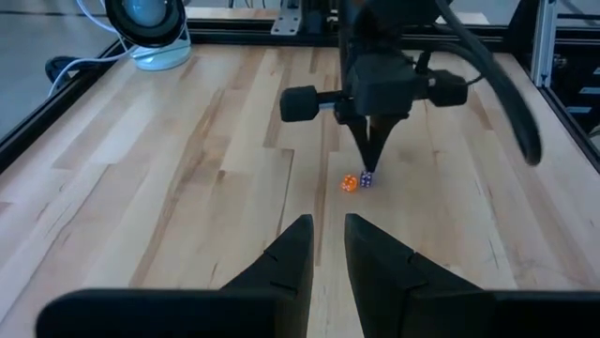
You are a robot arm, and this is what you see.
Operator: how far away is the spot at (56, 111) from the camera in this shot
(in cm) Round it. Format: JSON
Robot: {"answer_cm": 45}
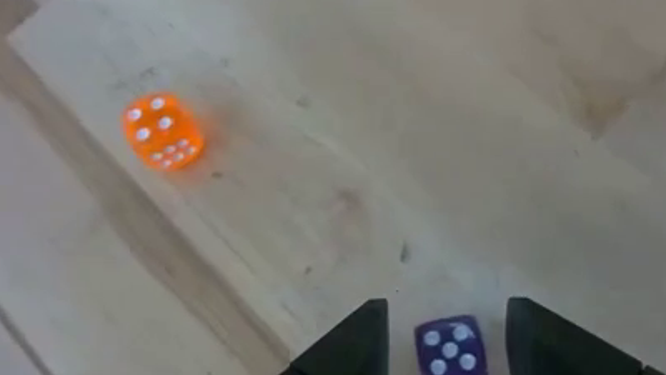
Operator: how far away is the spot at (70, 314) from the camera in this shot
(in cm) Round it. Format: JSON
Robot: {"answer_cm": 14}
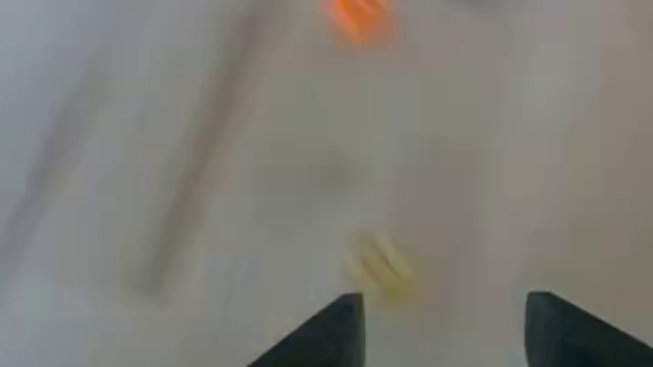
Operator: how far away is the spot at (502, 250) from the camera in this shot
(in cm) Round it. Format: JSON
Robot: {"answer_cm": 16}
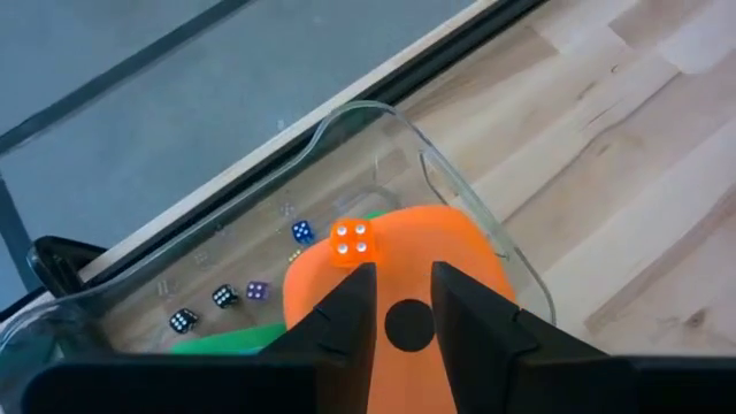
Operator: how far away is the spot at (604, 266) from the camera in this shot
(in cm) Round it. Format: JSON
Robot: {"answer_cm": 28}
